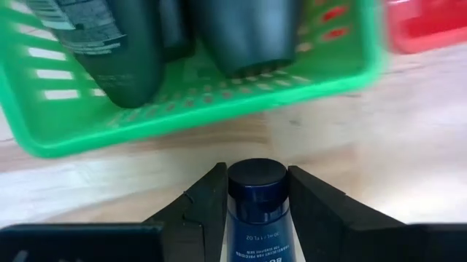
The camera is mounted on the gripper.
distance gripper fingertips→the round cap seen at (257, 178)?
=> It's 4 millimetres.
